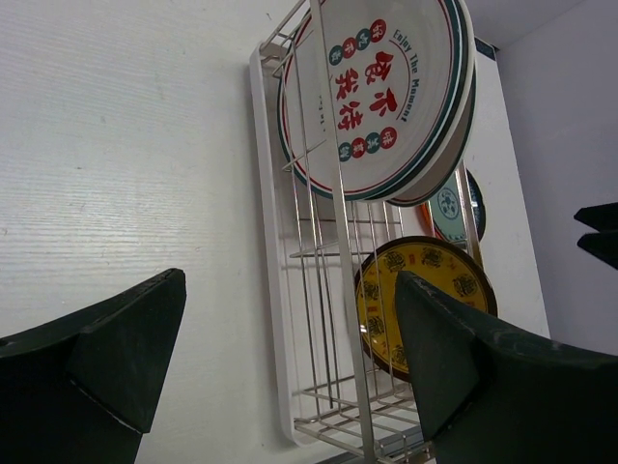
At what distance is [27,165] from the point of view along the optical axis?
30.0cm

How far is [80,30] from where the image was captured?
0.343m

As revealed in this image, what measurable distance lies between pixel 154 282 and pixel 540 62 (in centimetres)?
96.2

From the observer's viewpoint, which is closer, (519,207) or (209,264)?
(209,264)

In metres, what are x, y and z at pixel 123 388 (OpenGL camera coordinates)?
(-0.048, -0.040, -0.100)

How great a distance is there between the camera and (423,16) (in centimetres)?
28.5

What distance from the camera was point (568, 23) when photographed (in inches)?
30.11

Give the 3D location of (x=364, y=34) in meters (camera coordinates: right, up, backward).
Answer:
(0.056, 0.179, -0.335)

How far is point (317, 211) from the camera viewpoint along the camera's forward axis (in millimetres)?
437

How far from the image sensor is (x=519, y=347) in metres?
0.073

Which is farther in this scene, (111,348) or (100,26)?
(100,26)

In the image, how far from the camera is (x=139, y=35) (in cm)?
37.4

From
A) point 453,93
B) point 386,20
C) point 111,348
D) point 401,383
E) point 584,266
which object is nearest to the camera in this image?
point 111,348

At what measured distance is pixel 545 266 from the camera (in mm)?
781

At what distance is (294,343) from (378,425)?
146mm

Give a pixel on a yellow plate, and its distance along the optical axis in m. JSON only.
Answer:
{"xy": [384, 281], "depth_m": 0.422}

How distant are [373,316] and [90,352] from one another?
1.204ft

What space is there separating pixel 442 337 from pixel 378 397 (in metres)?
0.375
